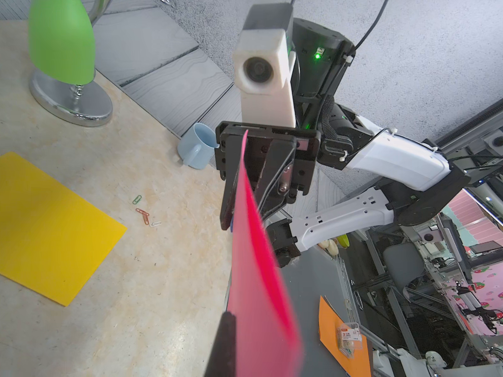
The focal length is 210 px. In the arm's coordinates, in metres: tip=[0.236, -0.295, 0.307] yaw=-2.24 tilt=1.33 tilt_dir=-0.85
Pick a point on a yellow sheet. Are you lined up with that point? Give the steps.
Yellow sheet: at (2, 214)
Spot straight below the gripper: below the picture
Gap right in the picture ≈ -0.182 m
Gap up in the picture ≈ 0.162 m
Picture right, in the arm's axes = (cos(yaw), sin(yaw)) = (cos(-2.24), sin(-2.24)) = (-0.620, -0.784)
Picture up, in the arm's axes = (-sin(yaw), cos(yaw)) = (0.784, -0.620)
Move = gap right × picture right + gap up × picture up = -0.182 × (-0.620, -0.784) + 0.162 × (0.784, -0.620) = (0.240, 0.042) m
New position = tip + move = (0.236, -0.295) + (0.240, 0.042) = (0.476, -0.253) m
Length of the move = √(0.240² + 0.042²) = 0.244 m
Lined up (within 0.02 m)? 0.244 ≥ 0.02, so no
